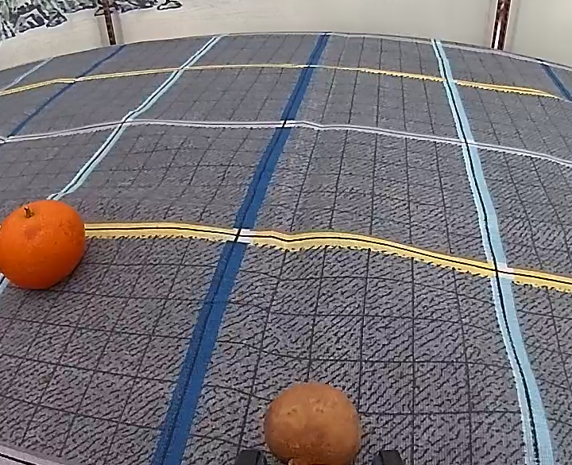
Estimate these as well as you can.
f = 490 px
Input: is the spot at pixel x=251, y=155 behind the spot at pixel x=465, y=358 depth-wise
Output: Yes
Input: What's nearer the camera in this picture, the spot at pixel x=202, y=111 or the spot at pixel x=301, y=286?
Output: The spot at pixel x=301, y=286
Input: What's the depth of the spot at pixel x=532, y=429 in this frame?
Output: Roughly 0.122 meters
